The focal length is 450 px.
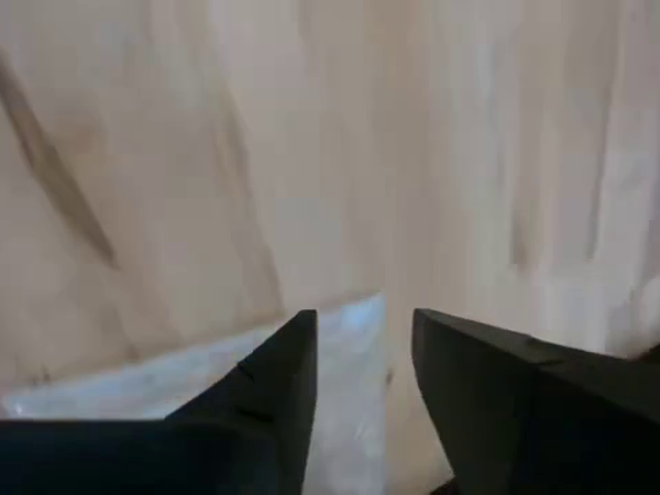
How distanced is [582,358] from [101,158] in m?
0.149

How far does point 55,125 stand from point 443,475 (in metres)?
0.290

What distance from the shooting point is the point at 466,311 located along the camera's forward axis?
0.842 feet

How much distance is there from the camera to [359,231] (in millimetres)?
206

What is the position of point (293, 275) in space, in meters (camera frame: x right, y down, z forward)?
(-0.016, 0.012, 0.197)

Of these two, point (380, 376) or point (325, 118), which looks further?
point (380, 376)

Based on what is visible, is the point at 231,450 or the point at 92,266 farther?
the point at 92,266

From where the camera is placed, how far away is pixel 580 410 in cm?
5.6

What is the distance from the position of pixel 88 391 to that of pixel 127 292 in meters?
0.043

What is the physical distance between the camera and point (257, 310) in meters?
0.194

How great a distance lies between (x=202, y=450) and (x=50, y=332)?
15.2cm

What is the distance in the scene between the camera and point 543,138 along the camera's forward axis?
9.61 inches

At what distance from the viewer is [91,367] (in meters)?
0.168

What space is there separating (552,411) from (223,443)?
0.046 metres

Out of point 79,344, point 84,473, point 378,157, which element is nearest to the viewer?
point 84,473

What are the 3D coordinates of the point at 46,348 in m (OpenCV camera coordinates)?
(-0.103, 0.037, 0.158)

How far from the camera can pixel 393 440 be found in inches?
10.23

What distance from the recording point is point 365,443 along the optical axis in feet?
0.818

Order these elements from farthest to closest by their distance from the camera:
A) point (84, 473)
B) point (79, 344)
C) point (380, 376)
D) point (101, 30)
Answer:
point (380, 376), point (79, 344), point (101, 30), point (84, 473)

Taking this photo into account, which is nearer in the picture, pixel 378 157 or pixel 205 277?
pixel 205 277

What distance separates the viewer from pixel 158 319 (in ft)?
0.572

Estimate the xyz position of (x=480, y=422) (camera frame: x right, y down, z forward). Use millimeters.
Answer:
(27, 31, 79)

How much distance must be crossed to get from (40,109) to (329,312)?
0.139m
